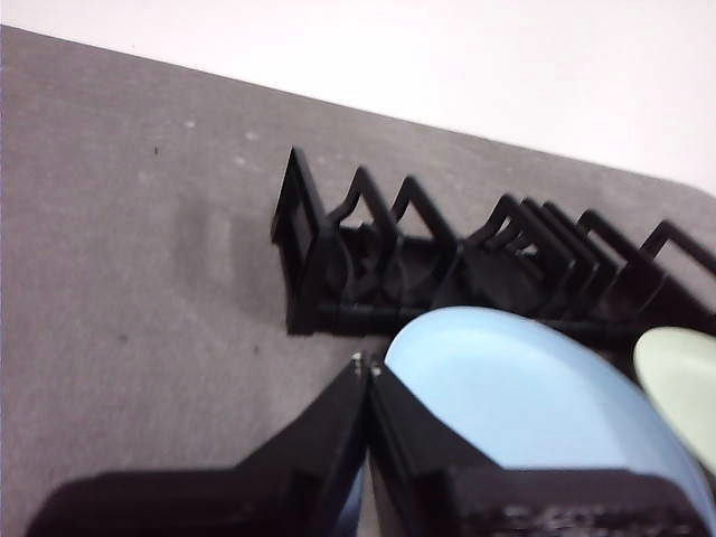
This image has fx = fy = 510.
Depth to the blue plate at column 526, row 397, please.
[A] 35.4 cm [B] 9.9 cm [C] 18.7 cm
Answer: [A] 35.4 cm
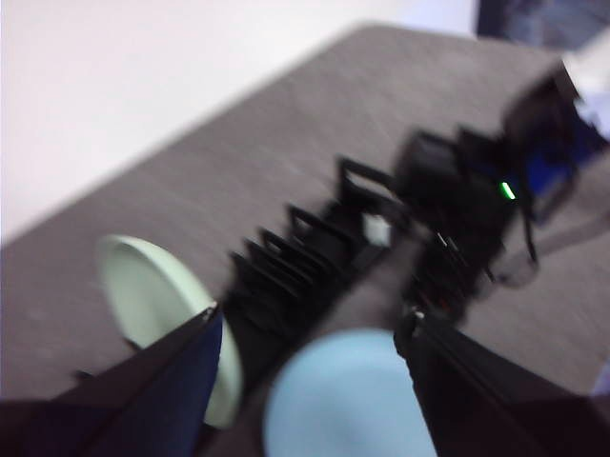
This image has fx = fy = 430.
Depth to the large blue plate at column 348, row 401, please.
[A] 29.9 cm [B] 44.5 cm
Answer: [B] 44.5 cm
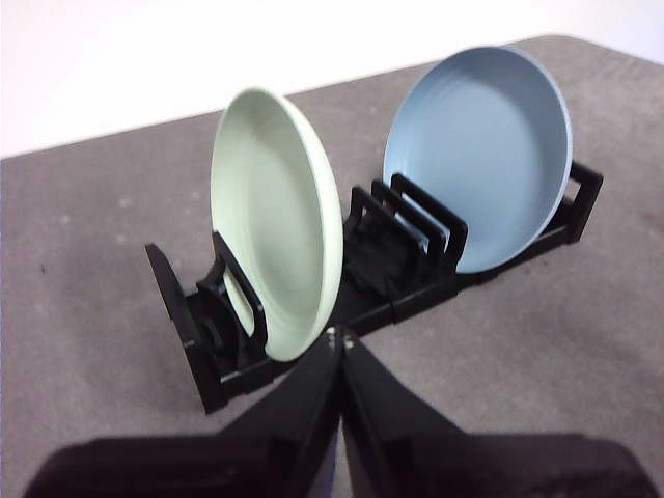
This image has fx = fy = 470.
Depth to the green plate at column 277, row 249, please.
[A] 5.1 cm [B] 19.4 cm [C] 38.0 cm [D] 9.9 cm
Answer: [C] 38.0 cm
